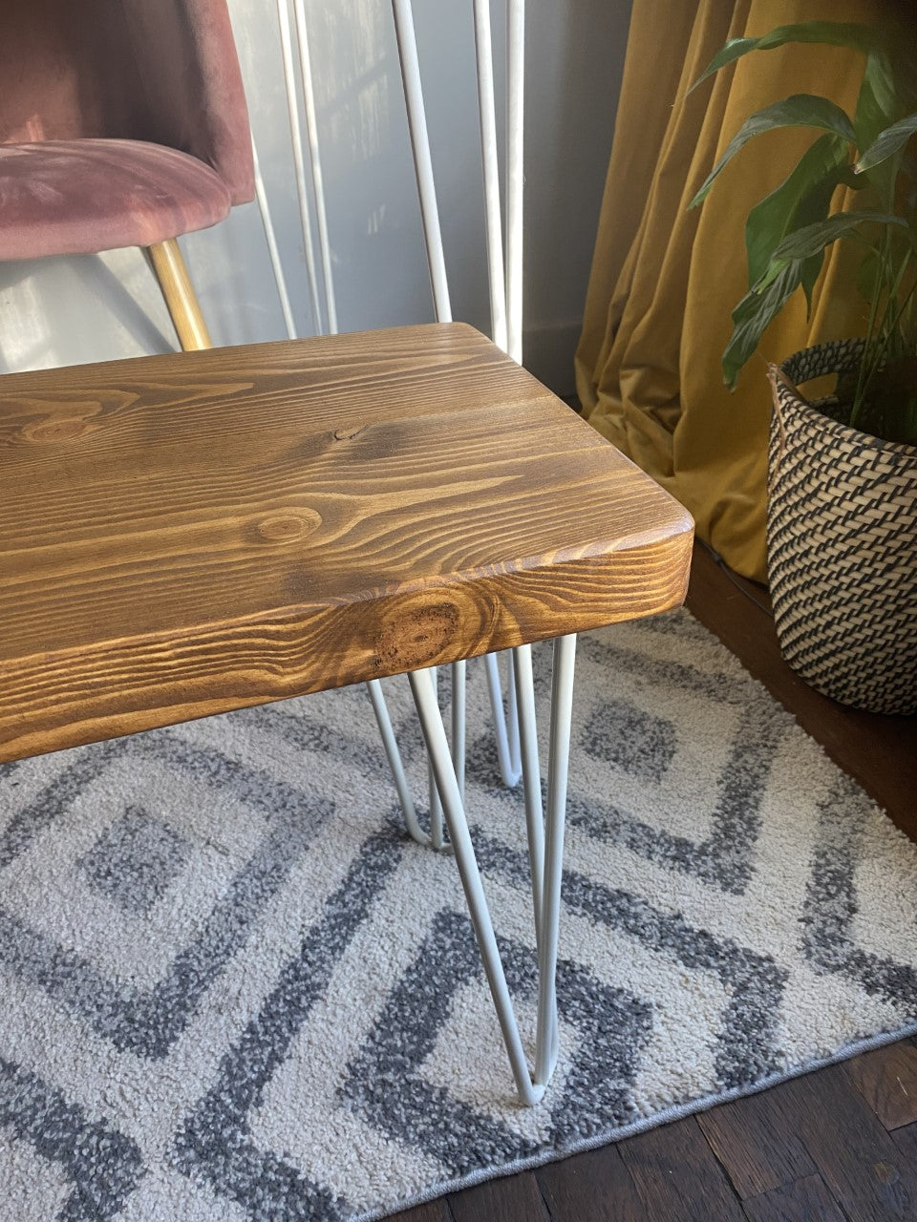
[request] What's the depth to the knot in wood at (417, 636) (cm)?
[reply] 64.5 cm
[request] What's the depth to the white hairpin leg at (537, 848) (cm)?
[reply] 88.2 cm
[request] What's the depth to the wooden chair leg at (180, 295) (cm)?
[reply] 145.0 cm
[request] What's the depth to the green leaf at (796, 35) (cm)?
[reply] 114.0 cm
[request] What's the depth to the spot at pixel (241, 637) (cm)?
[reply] 62.0 cm
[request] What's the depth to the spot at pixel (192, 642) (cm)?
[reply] 61.6 cm
